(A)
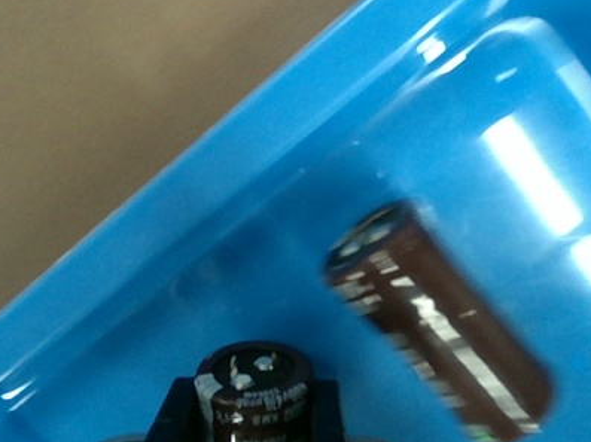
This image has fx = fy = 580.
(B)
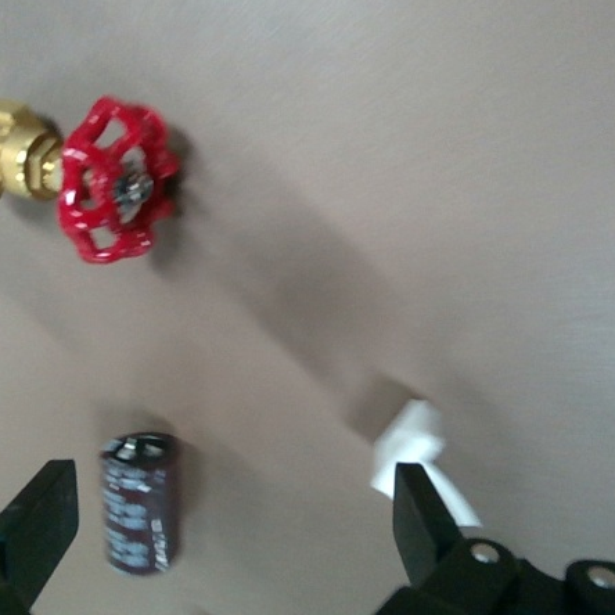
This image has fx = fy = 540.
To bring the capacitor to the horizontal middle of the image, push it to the right.
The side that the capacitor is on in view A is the right.
